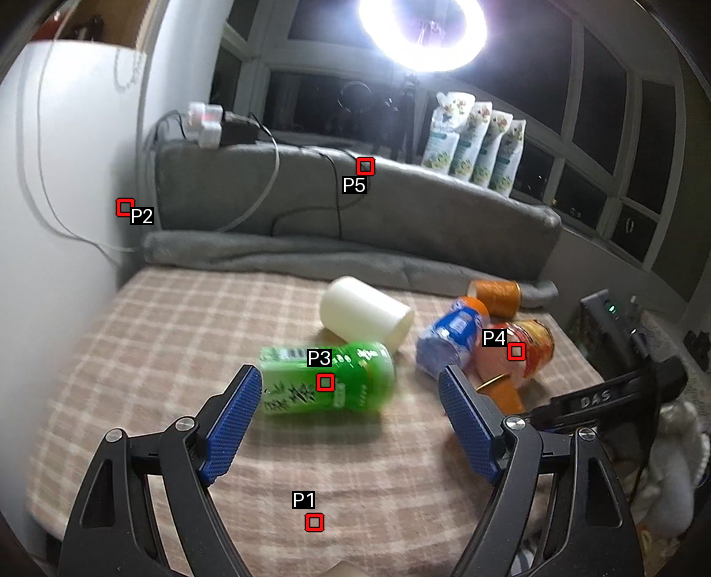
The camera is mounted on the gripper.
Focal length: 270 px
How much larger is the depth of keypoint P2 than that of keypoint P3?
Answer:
about 0.130 m
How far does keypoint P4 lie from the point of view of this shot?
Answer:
about 0.265 m
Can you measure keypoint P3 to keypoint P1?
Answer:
about 0.118 m
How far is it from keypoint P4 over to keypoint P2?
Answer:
about 0.633 m
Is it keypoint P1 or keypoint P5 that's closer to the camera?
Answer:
keypoint P1
